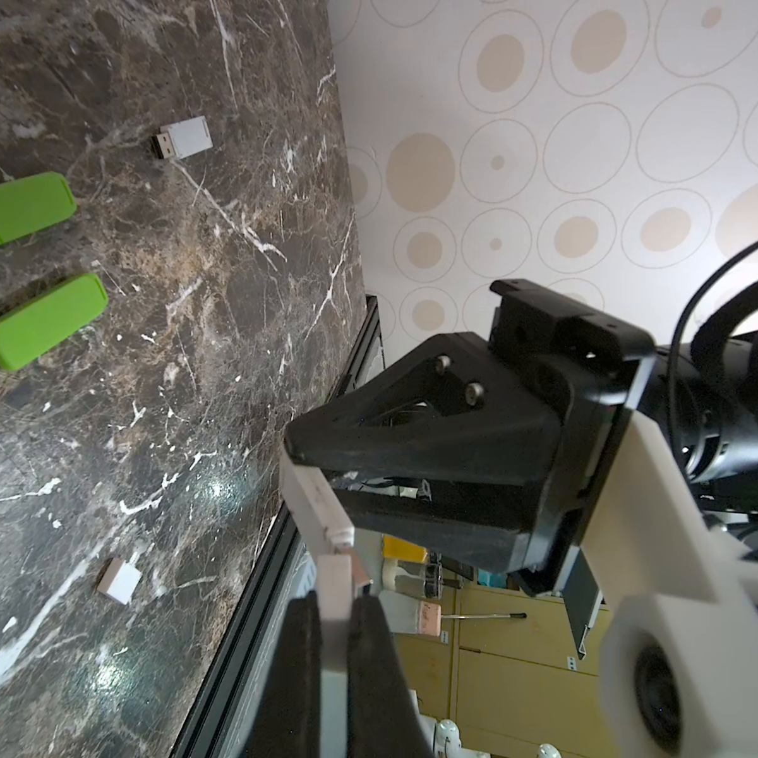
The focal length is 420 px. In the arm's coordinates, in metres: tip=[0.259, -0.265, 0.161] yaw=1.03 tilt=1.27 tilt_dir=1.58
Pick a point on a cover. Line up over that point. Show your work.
Cover: pixel (334, 586)
Going straight down, the gripper lands at: (331, 619)
Offset right in the image ≈ -0.002 m
Offset up in the image ≈ 0.008 m
Image right, in the arm's axes = (cos(yaw), sin(yaw)) = (cos(1.03), sin(1.03)) = (0.515, 0.857)
Image up, in the arm's axes = (-sin(yaw), cos(yaw)) = (-0.857, 0.515)
Move = offset right × image right + offset up × image up = -0.002 × (0.515, 0.857) + 0.008 × (-0.857, 0.515) = (-0.008, 0.002) m
Goal = tip + move = (0.259, -0.265) + (-0.008, 0.002) = (0.251, -0.263) m
Distance to move = √((-0.008)² + 0.002²) = 0.008 m
Already lined up (within 0.02 m)? 0.008 < 0.02, so yes
